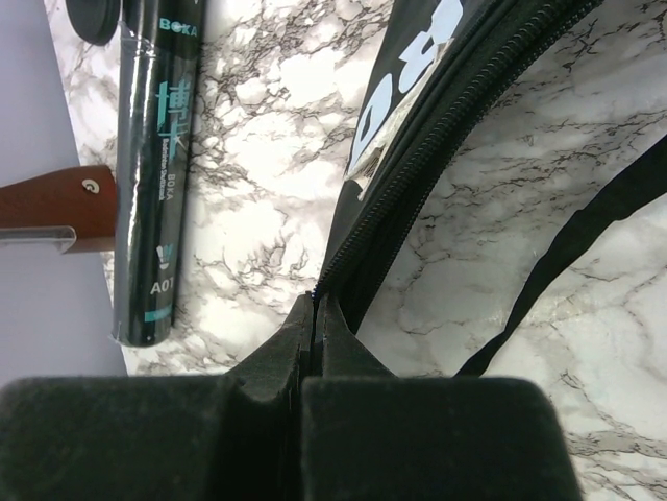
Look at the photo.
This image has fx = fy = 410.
Input: What's the z-distance of the spot at pixel (430, 101) from the camera?
A: 10.5 inches
B: 4.8 inches
Output: B
Input: Relative to the camera, is the spot at pixel (494, 258) nearer than the spot at pixel (330, 264)?
A: Yes
B: No
Output: B
Input: What's the camera depth reading for the spot at pixel (53, 204)?
A: 30.4 inches
B: 19.4 inches
Output: B
Input: Compare the spot at pixel (522, 254) with the spot at pixel (173, 135): which one is closer to the camera?
A: the spot at pixel (173, 135)
B: the spot at pixel (522, 254)
Output: B
